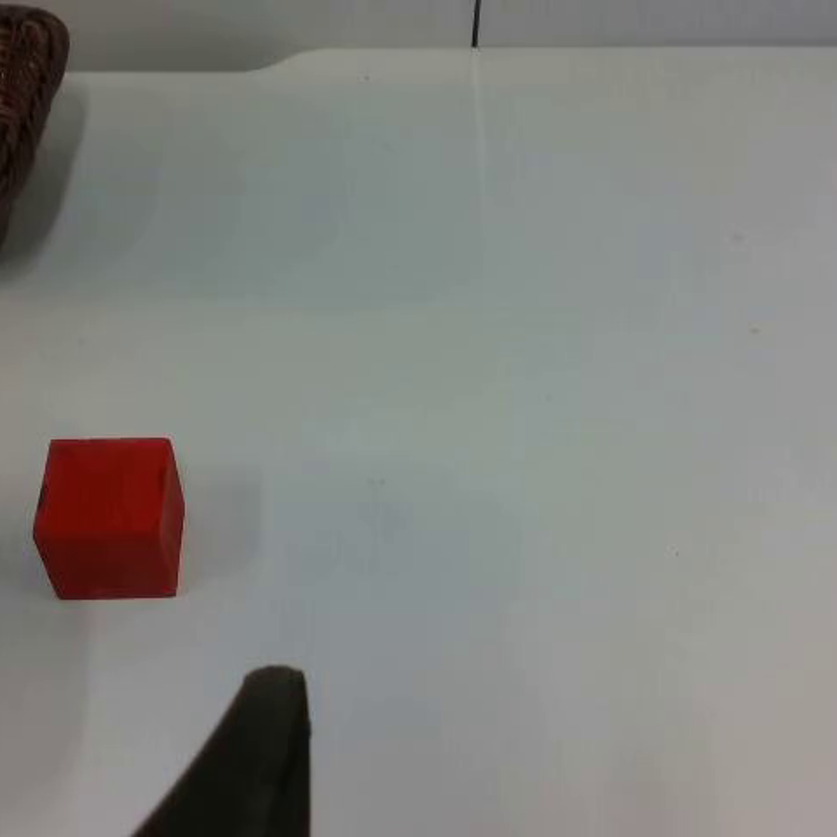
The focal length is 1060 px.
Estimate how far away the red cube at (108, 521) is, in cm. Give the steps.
True size ~ 6.7 cm
Opposite edges: (108, 438), (108, 598)
Size in the image = 598 - 438 = 160 px
Distance from the camera = focal length * true size / size in the image = 1060 * 6.7 / 160 = 44.4 cm
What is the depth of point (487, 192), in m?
0.617
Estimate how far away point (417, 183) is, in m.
0.623
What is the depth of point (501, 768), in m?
0.393
